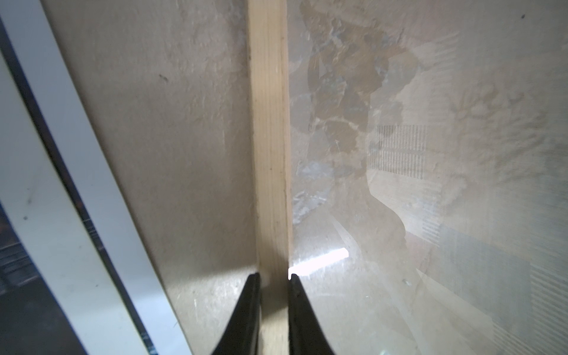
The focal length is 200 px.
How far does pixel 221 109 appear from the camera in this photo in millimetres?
101

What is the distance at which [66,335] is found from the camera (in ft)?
0.325

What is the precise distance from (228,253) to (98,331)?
7.5 cm

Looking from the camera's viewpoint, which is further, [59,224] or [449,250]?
[449,250]

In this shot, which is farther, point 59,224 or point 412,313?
point 412,313

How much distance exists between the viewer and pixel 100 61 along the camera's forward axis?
0.091 meters

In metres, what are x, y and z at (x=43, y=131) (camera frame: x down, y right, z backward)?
(-0.017, -0.104, -0.089)

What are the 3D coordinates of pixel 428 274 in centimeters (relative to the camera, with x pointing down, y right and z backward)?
(6.3, 10.2, -12.9)

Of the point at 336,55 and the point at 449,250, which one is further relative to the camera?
the point at 449,250

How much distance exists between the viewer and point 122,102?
9.4 centimetres

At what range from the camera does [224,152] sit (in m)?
0.103

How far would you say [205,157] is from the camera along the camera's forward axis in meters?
0.102

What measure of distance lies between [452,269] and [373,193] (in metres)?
0.078

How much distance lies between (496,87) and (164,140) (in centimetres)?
19.6

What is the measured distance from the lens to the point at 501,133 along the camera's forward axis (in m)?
0.126

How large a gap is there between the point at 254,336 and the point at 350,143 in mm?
95

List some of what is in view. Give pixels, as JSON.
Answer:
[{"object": "wooden strip", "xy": [268, 123]}]

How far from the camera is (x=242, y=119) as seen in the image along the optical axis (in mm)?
103
